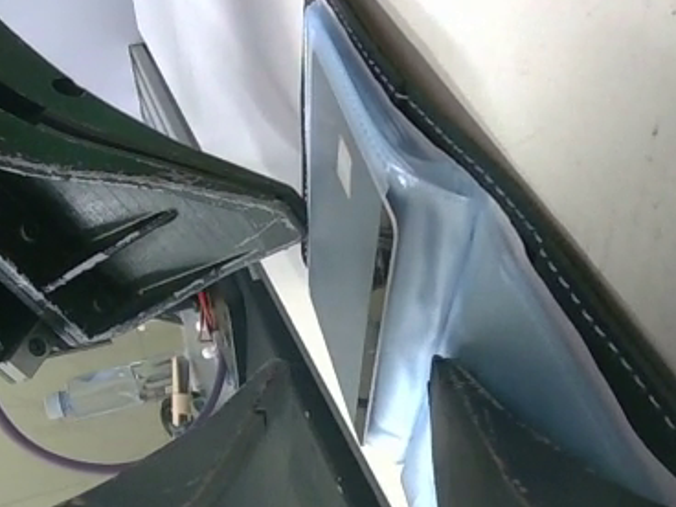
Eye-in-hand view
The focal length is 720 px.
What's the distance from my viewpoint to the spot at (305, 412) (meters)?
It's roughly 0.299 meters from the lens.
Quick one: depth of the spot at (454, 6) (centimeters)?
Roughly 12.2 centimeters.
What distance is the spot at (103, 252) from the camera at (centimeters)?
Its depth is about 20.9 centimeters.
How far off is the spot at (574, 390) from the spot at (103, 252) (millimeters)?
Approximately 152 millimeters.
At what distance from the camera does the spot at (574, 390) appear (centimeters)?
Roughly 9.7 centimeters.
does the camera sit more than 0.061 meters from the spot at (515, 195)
Yep.
